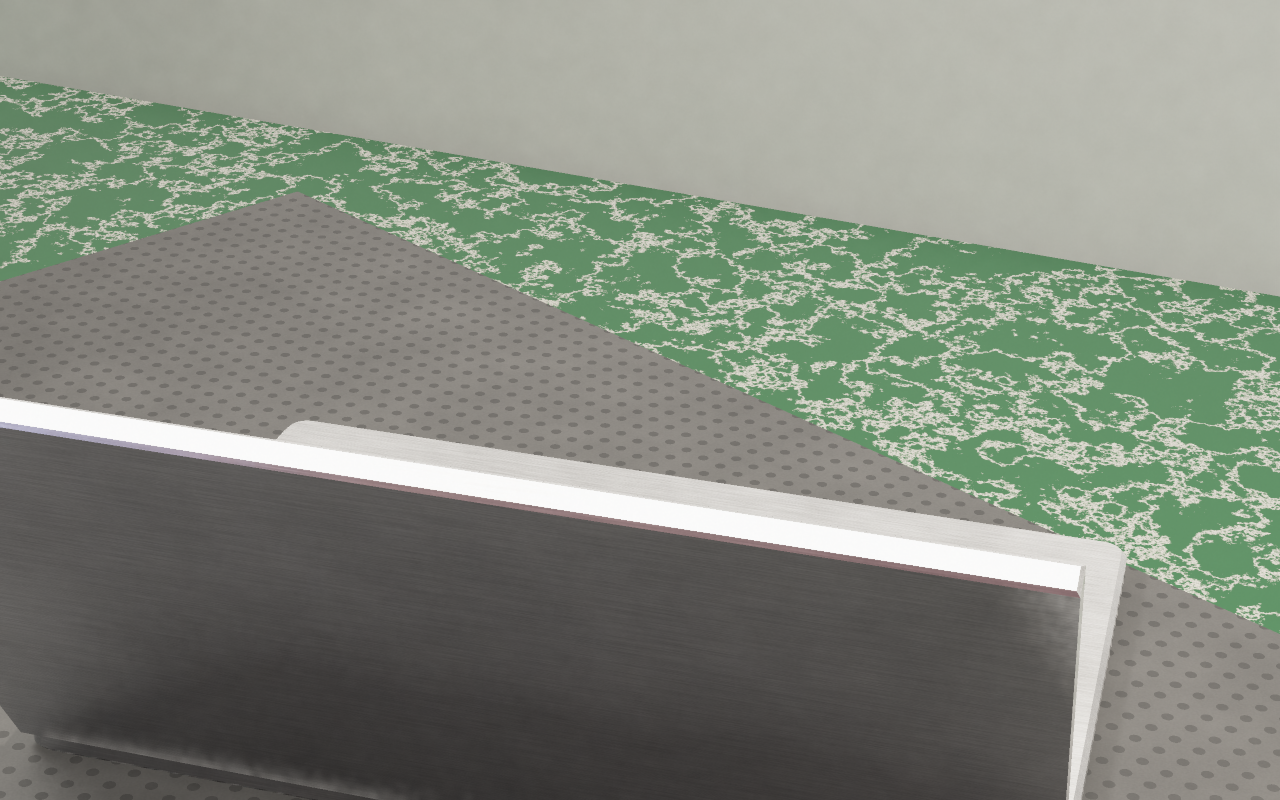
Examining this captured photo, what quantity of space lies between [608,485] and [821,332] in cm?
204.3

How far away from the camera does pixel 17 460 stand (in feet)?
1.918

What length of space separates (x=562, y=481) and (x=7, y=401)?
0.341 m

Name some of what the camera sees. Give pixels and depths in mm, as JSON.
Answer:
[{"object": "laptop", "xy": [525, 624], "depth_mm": 593}]

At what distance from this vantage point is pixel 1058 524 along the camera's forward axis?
2509mm

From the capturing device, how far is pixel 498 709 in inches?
25.28

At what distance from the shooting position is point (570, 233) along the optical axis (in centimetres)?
317.2

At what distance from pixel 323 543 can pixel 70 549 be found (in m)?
0.080

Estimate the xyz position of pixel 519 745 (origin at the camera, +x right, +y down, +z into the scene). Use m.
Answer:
(-0.033, 0.093, 0.660)

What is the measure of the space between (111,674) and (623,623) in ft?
0.602

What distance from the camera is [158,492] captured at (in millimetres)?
581

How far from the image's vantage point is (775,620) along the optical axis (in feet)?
1.832

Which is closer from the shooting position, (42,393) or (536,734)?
(536,734)

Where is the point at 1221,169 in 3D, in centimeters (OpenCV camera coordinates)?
(71.7, -28.4, 301.2)

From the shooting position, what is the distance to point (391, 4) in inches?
132.31

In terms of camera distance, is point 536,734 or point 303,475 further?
point 536,734

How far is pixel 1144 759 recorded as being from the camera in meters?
0.763

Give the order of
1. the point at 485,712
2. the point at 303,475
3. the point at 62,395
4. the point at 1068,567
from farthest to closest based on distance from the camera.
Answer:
the point at 62,395
the point at 485,712
the point at 303,475
the point at 1068,567
